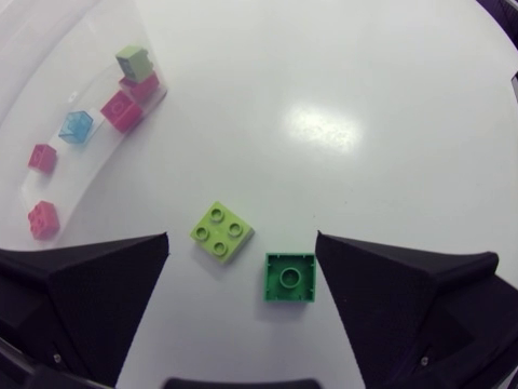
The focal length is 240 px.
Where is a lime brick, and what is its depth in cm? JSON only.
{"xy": [221, 232], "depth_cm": 16.0}
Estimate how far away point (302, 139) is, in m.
0.196
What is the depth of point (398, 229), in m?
0.156
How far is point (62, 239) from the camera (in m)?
0.202
